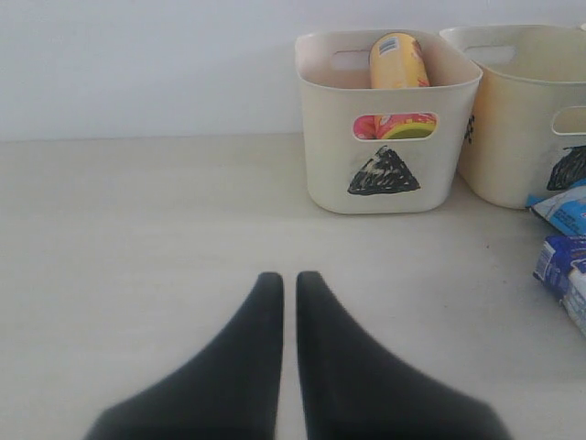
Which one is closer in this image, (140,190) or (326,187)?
(326,187)

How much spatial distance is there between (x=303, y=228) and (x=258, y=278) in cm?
8.9

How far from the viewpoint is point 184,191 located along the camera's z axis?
1.829 feet

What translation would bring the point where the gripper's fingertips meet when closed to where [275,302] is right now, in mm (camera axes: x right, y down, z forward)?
(-5, -10, -23)

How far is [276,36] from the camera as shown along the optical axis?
616 millimetres

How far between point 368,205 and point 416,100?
0.418 ft

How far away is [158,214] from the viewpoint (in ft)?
1.69

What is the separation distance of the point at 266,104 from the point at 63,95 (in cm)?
29.3

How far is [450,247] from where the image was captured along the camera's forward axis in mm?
448

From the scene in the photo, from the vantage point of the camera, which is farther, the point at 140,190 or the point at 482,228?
the point at 140,190

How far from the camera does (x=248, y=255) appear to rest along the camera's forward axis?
447 millimetres

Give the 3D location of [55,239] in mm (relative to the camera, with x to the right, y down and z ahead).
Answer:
(-248, 42, 479)

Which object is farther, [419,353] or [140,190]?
[140,190]

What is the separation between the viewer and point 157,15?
59.7cm

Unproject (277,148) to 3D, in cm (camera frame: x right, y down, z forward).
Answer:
(-2.0, -7.5, 65.6)

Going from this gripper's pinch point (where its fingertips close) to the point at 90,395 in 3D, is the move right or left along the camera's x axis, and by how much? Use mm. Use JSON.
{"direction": "left", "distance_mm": 143}

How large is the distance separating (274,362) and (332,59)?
600 mm

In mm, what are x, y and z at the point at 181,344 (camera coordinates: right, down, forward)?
(-86, 114, 356)

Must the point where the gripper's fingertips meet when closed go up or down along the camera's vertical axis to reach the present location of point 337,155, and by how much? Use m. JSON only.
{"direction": "up", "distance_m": 0.076}

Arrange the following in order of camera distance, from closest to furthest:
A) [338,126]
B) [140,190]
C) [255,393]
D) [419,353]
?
[255,393]
[419,353]
[338,126]
[140,190]

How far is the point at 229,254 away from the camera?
0.45 m

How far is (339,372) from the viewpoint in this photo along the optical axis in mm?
68

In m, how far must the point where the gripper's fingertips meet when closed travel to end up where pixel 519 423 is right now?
0.25

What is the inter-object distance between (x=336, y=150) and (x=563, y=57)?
353 millimetres

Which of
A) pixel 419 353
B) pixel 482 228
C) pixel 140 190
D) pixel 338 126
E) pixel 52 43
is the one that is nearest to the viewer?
pixel 419 353

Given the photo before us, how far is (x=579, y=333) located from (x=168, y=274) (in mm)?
348

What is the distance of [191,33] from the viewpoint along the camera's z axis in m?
0.61
